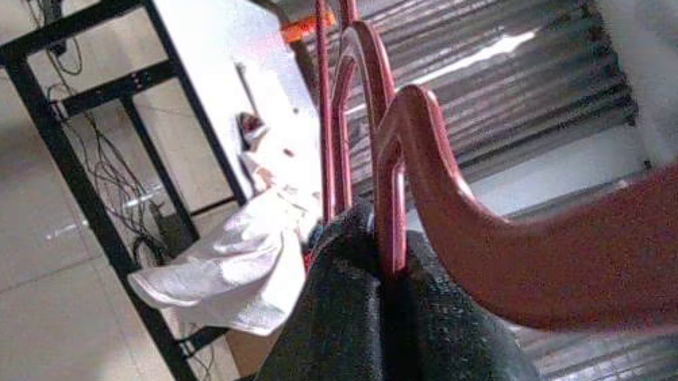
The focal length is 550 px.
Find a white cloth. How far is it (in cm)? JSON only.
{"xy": [239, 277], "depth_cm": 71.9}
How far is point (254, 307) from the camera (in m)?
0.73
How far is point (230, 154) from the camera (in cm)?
73.1
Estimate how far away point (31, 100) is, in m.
0.77
